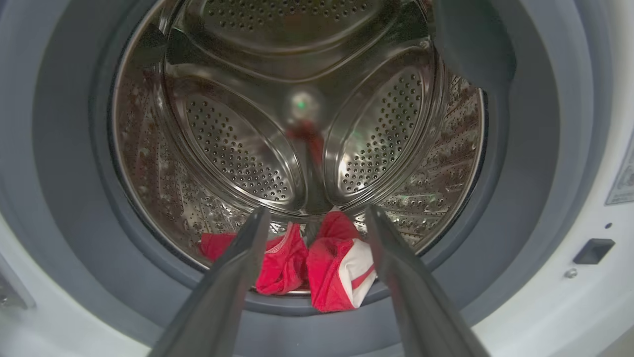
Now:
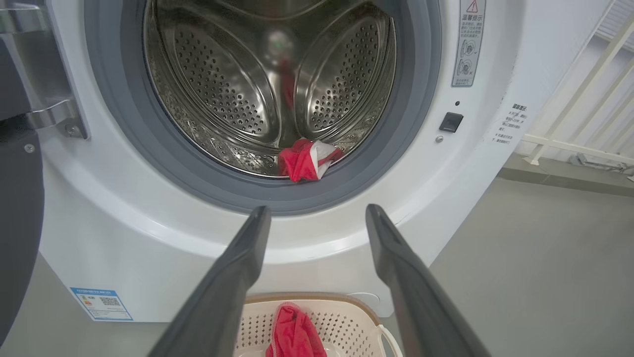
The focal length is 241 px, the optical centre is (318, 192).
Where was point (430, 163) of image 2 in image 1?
[546, 306]
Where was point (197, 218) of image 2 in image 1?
out of view
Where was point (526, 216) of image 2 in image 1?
hidden
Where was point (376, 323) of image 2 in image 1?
out of view
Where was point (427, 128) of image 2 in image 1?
[549, 265]
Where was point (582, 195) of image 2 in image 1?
out of view
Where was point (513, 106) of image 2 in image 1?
out of view
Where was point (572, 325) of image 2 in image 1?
out of view
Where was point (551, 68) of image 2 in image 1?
out of view
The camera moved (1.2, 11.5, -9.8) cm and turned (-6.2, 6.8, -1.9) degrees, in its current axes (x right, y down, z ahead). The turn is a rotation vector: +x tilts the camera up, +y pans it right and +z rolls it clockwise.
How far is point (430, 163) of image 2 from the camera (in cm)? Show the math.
In image 1: (546, 306)
Lens distortion: too large to triangulate
Depth ≈ 31.8 cm
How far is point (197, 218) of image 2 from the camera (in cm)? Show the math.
In image 1: out of view, so can't triangulate
Depth ≈ 32.7 cm
